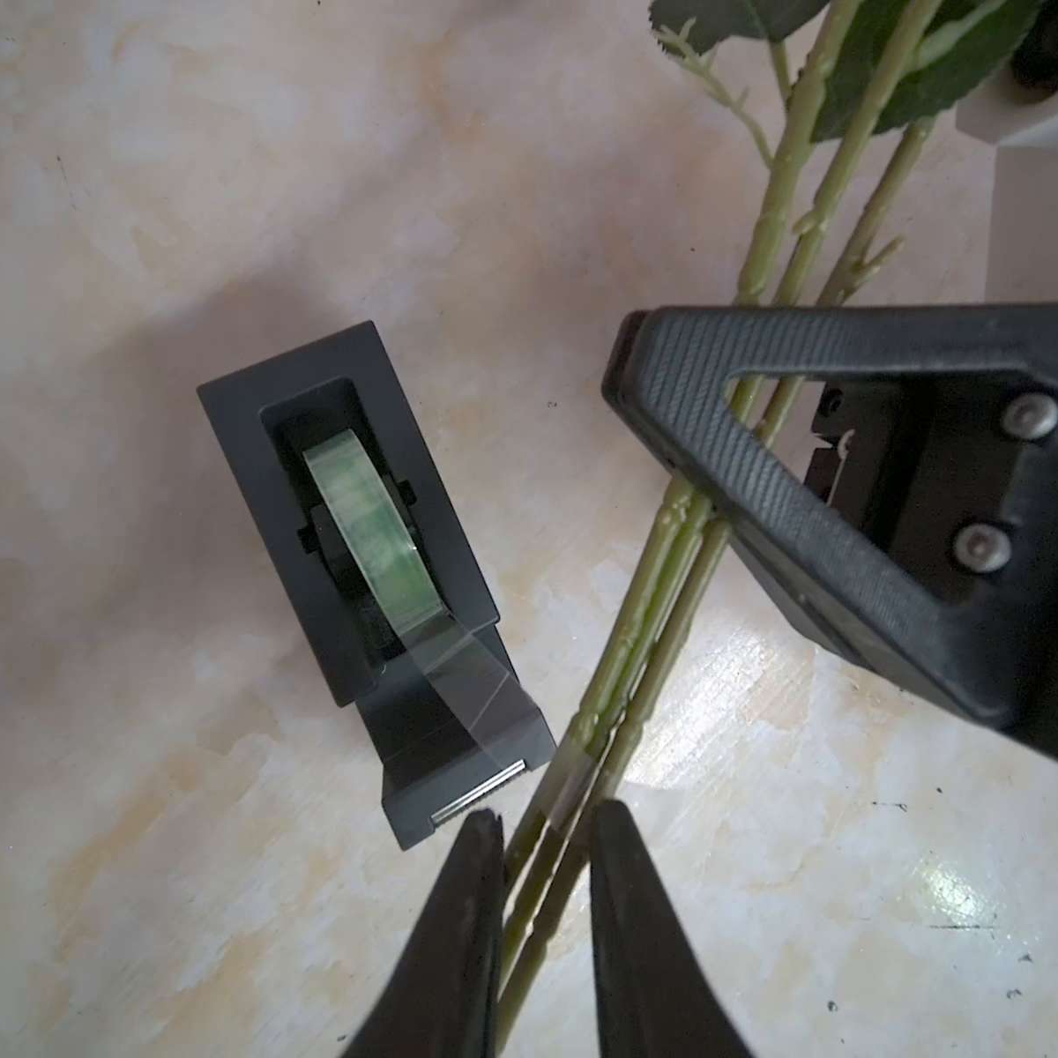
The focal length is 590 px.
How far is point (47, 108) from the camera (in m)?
0.18
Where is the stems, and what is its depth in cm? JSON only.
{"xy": [640, 586], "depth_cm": 9.7}
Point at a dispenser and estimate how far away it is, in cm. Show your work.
Location: (247, 429)
Opposite edges: (298, 620), (469, 544)
Size in pixels = √((469 - 298)² + (620 - 544)²) = 187 px
True size ≈ 4.3 cm
Depth = focal length × true size / size in pixels = 590 × 4.3 / 187 = 13.6 cm
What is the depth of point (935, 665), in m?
0.09
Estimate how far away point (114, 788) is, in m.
0.17
